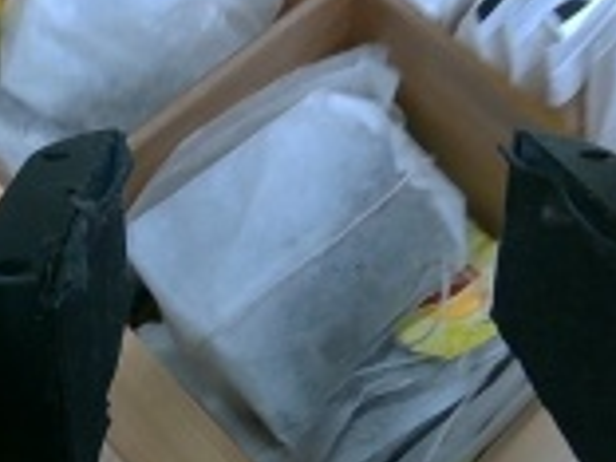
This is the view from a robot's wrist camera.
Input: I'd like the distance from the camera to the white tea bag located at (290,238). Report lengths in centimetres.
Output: 13.1 centimetres
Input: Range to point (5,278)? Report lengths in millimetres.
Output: 71 millimetres
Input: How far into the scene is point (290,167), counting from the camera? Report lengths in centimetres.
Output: 13.6 centimetres
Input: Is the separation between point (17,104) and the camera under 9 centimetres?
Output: Nope
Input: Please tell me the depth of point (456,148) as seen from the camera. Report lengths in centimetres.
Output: 14.8 centimetres
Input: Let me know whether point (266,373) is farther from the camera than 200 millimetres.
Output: Nope
